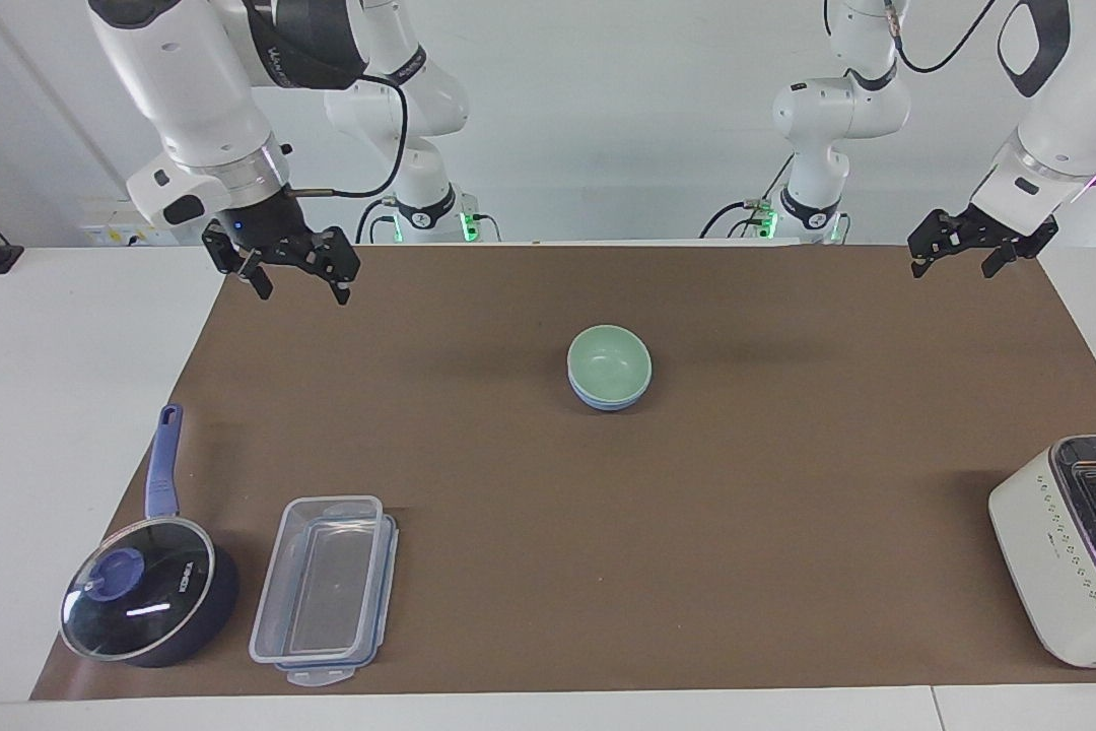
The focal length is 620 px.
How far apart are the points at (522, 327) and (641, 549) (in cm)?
45.5
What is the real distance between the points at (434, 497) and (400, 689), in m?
0.257
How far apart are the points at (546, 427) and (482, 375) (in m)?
0.156
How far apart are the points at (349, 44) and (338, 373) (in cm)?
63.1
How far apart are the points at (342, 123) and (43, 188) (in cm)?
137.1
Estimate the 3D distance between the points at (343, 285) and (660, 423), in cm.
52.3
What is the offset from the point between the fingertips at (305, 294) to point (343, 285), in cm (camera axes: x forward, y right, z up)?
-2.9, 5.7, 0.7
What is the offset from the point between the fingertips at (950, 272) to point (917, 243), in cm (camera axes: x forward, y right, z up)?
-4.9, -6.4, 2.7
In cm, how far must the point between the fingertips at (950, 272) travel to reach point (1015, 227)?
19.4
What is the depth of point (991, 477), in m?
0.966
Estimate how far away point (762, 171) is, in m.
1.876
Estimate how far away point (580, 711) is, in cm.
77.0
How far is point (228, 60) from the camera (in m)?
0.499
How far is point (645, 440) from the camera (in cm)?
99.5
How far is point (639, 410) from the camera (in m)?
1.024
